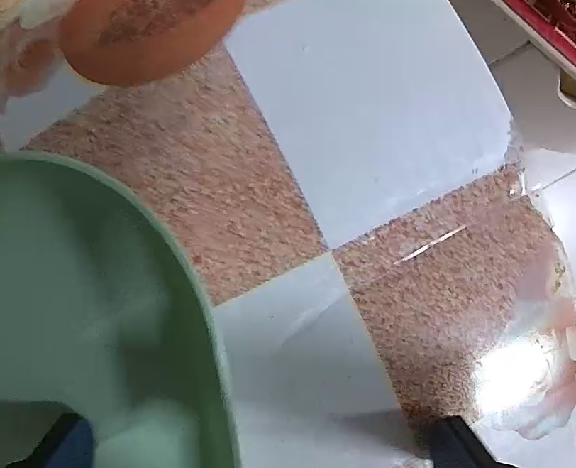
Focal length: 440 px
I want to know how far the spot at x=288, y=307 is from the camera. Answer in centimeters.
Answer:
About 9.7 centimeters.
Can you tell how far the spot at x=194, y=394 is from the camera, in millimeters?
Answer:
Approximately 92 millimeters.
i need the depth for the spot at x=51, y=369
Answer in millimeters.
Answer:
It's 89 millimeters away.
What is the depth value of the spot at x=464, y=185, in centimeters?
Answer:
9.9 centimeters or so.
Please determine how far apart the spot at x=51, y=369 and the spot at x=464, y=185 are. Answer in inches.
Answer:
4.2 inches
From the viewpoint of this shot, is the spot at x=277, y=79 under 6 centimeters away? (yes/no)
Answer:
No.
